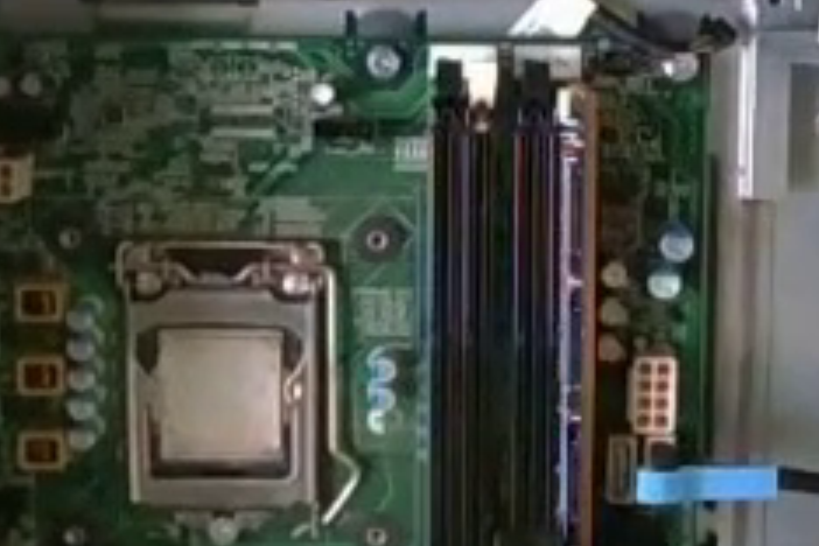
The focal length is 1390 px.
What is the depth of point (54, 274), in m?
0.337
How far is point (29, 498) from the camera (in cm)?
34.3
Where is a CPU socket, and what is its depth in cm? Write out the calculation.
Location: (232, 320)
Endpoints: (225, 243), (225, 509)
Apparent span = 509 − 243 = 266 px
True span ≈ 6.6 cm
Distance from the camera = focal length × true span ÷ apparent span = 1390 × 6.6 ÷ 266 = 34.5 cm
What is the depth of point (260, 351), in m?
0.337
